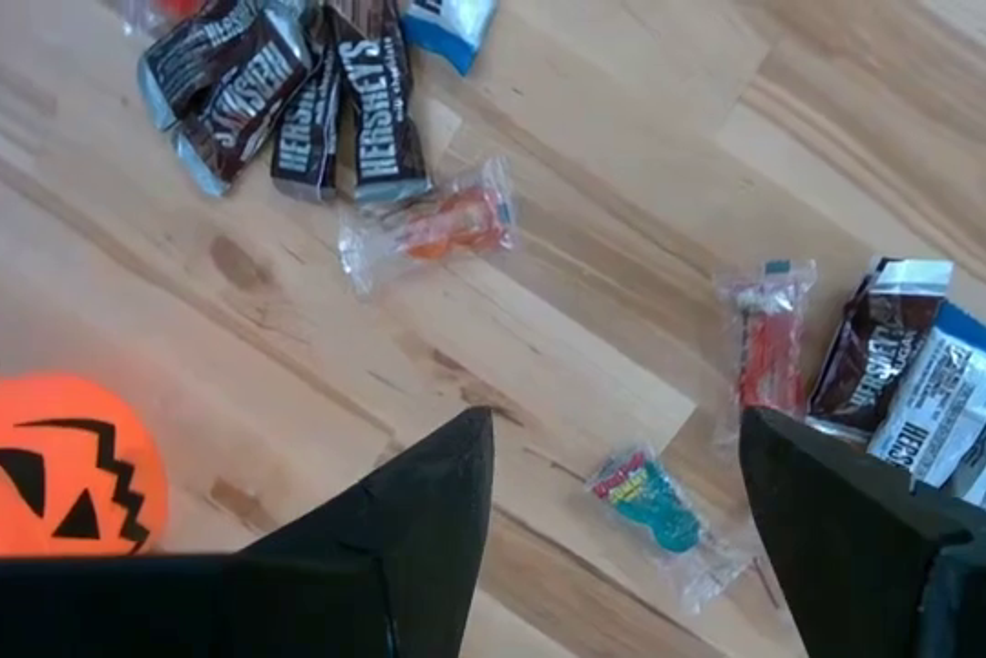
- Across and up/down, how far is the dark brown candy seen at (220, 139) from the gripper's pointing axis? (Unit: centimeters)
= left: 15.7 / up: 4.4
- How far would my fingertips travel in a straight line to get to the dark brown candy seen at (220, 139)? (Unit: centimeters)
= 22.8
